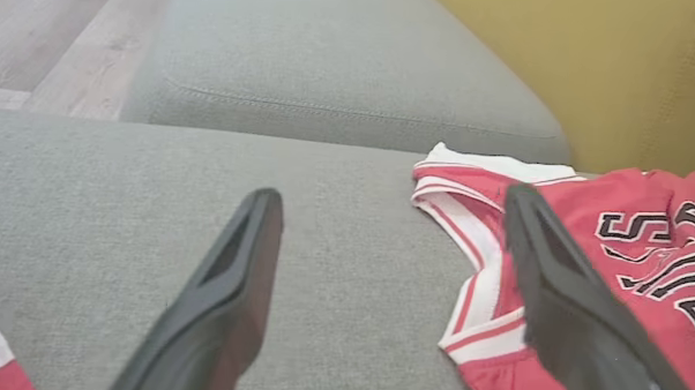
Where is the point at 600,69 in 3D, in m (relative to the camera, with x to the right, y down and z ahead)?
(0.350, -0.173, 0.744)

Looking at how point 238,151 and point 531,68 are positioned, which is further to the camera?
point 531,68

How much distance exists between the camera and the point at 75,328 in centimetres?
26.1

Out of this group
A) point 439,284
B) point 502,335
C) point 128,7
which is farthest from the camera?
point 128,7

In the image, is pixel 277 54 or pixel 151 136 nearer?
pixel 151 136

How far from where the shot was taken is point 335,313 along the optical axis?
0.295m

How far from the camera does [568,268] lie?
80mm

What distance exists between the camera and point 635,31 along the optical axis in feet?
2.248

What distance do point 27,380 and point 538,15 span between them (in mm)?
895

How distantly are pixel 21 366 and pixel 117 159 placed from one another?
17.8cm

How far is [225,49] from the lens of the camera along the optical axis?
0.665 m

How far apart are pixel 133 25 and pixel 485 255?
157.0cm

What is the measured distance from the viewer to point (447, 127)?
66.9 cm

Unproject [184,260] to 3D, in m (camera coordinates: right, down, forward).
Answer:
(-0.086, 0.034, 0.309)

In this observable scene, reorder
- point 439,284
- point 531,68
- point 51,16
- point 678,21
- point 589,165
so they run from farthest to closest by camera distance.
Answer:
point 51,16 → point 531,68 → point 589,165 → point 678,21 → point 439,284

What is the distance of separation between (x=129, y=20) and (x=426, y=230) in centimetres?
158.8

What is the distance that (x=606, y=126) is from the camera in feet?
2.400

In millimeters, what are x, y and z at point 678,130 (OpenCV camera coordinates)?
(409, -79, 662)

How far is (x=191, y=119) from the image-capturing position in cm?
60.3

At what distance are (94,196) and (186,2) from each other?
561 millimetres

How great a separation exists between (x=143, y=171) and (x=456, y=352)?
0.233 m

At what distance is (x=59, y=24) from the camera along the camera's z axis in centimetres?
153.6

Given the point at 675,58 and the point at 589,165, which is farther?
the point at 589,165
